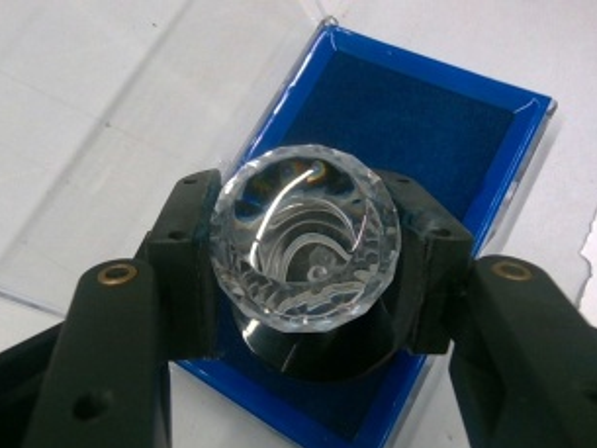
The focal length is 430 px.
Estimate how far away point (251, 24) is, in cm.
18.6
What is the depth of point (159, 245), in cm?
7.9
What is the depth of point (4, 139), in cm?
19.2
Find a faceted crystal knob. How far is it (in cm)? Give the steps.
Location: (304, 239)
Endpoints: (305, 145), (305, 331)
Size in pixels = 331 - 145 = 186 px
True size: about 4.1 cm
Depth = focal length * true size / size in pixels = 430 * 4.1 / 186 = 9.5 cm
